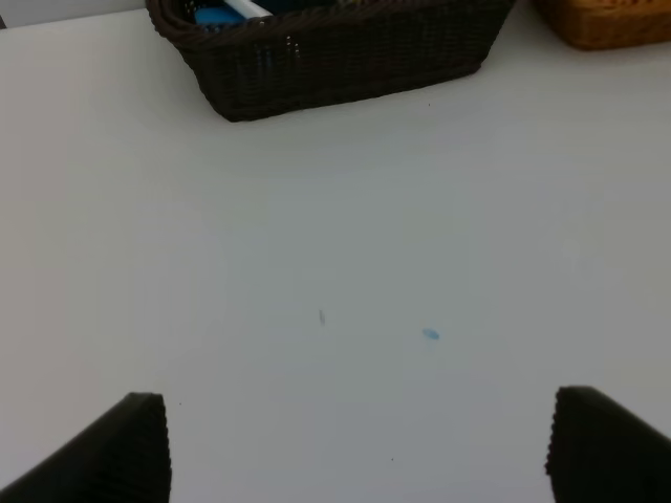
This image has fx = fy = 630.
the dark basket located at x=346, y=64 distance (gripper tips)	41 cm
